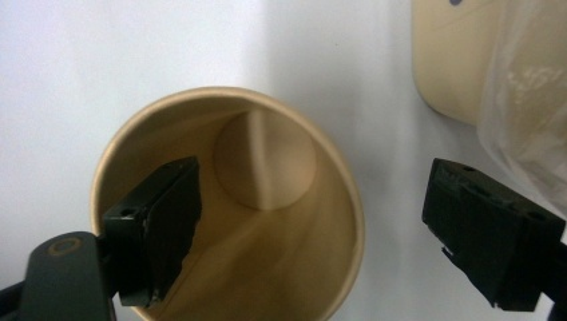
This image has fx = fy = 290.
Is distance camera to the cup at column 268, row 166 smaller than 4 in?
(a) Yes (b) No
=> b
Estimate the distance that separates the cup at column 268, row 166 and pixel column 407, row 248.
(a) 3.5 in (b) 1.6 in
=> a
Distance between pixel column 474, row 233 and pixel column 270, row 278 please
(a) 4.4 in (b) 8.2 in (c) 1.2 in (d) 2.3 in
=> d
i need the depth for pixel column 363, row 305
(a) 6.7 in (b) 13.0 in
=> a
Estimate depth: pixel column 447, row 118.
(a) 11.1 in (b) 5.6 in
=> b
